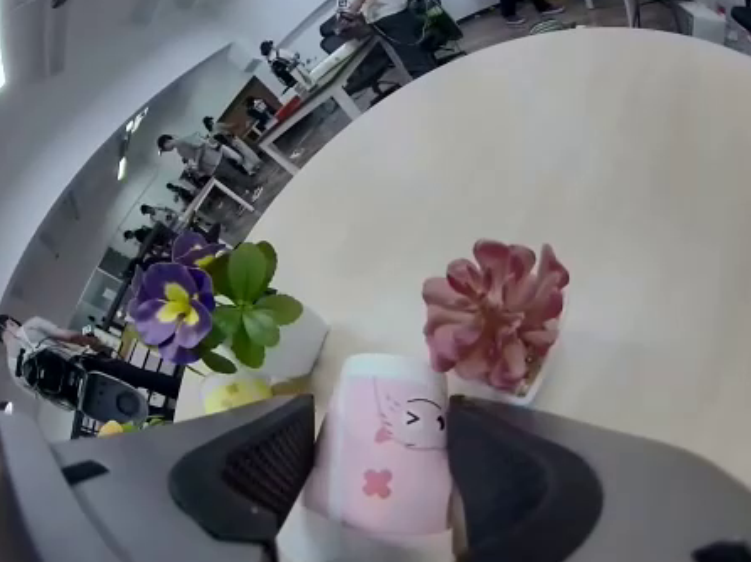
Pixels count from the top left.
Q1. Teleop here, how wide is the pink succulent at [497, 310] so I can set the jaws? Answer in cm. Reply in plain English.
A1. The width across the pink succulent at [497, 310] works out to 5.1 centimeters.

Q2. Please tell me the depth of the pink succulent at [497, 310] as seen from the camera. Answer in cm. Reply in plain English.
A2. From the viewpoint of this photo, the pink succulent at [497, 310] is 8.0 centimeters away.

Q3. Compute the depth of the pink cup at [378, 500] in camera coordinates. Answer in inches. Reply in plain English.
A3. The pink cup at [378, 500] appears at a camera distance of 2.7 inches.

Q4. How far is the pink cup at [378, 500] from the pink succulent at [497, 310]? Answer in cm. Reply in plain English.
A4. The pink succulent at [497, 310] lies at a distance from the pink cup at [378, 500] of about 7.5 centimeters.

